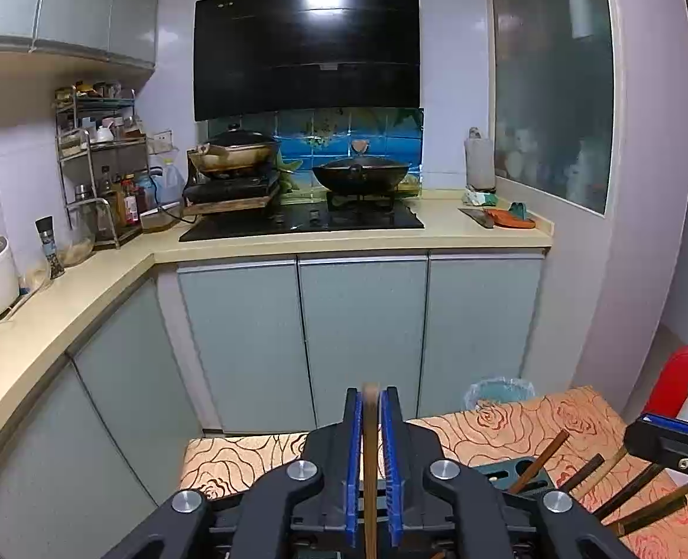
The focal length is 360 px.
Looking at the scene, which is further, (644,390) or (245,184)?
(644,390)

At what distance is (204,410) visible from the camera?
47.94 inches

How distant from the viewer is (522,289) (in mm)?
1048

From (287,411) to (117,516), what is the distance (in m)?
0.72

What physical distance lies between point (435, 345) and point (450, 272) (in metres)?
0.25

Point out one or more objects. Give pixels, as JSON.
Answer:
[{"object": "long brown wooden chopstick", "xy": [370, 510]}]

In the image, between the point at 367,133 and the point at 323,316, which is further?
the point at 367,133

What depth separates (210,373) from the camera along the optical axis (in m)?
1.15

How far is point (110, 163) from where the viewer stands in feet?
3.68

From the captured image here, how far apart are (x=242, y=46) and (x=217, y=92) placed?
19.8cm

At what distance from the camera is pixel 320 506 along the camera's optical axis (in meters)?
0.07

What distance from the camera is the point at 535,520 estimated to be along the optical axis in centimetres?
5.5

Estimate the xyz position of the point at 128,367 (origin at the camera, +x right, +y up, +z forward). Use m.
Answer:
(-0.566, -0.214, 0.811)

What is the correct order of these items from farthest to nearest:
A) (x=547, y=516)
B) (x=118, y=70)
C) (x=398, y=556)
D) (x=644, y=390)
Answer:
(x=644, y=390), (x=118, y=70), (x=398, y=556), (x=547, y=516)

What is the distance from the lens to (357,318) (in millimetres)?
1076

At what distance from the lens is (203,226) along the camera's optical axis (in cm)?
116.4

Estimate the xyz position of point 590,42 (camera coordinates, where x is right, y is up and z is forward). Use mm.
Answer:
(618, 640, 632)

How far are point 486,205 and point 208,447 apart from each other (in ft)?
4.15
